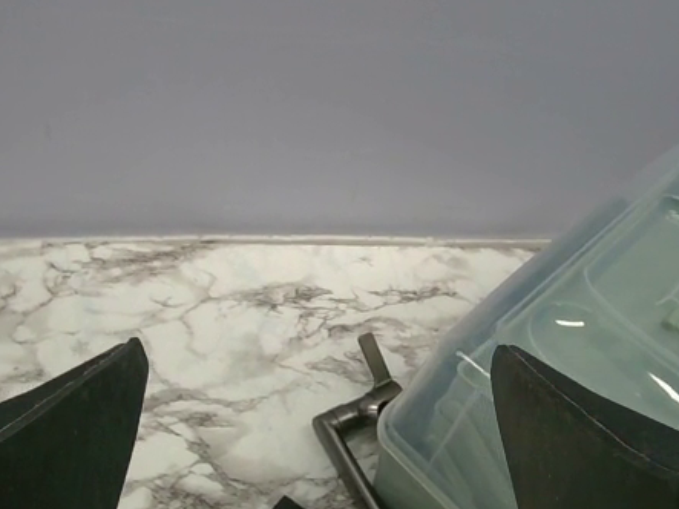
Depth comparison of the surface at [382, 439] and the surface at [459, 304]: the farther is the surface at [459, 304].
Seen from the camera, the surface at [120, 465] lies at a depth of 0.131 m.
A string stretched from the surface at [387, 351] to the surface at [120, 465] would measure 0.480 m.
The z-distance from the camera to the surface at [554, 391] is 0.108 m.
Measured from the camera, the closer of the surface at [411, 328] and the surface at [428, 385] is the surface at [428, 385].
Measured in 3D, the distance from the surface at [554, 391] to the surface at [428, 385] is 0.267 m.
